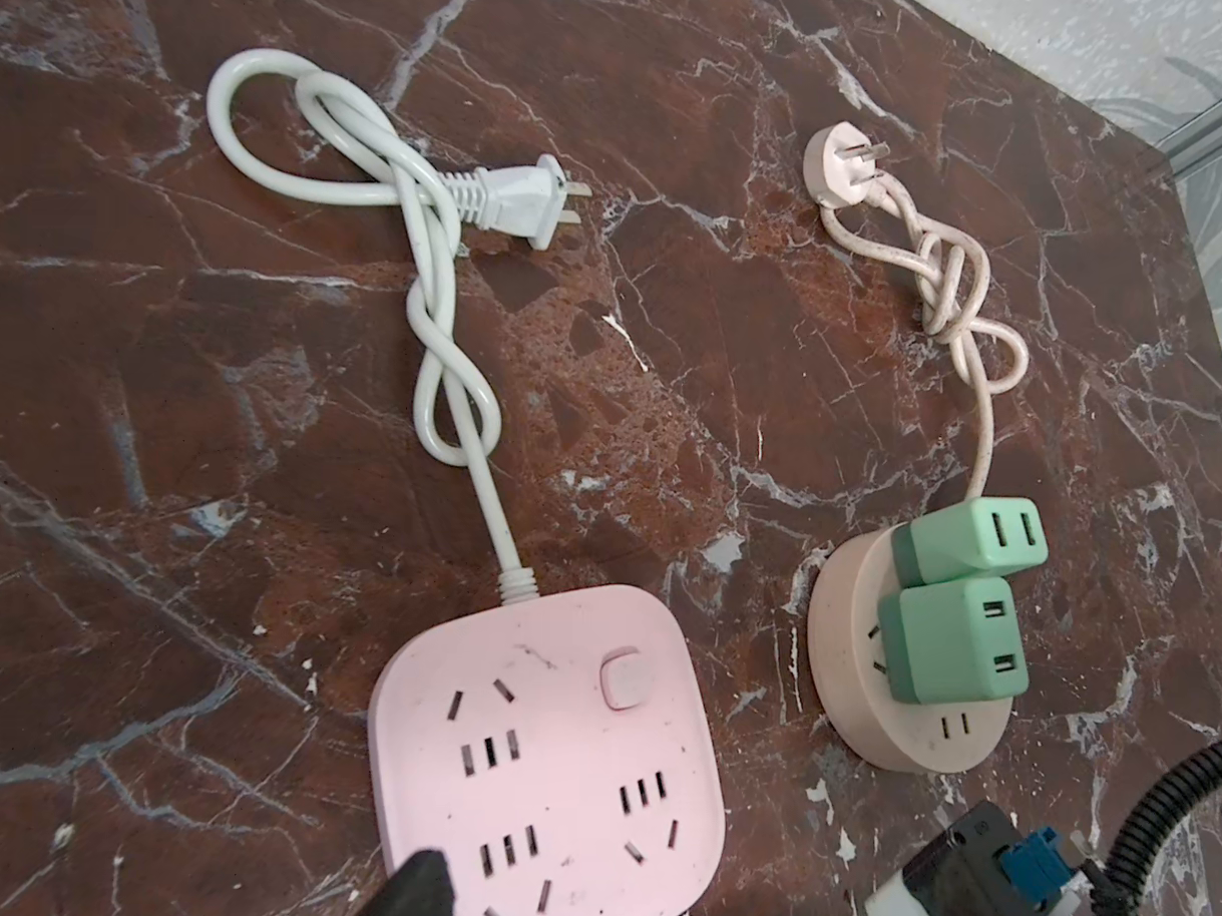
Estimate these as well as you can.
Which way must the camera pan, right or left, for the round beige socket to leave the frame without ever passing the middle?
left
If a detector's box slid from the round beige socket onto the pink square power strip by mistake, did it slide left or right?
left
Would shifting the green plug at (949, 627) a little to the left in the picture bring it closer to the pink square power strip there?
yes
If the camera panned left, would the green plug's distance from the centre of the view grow?
yes
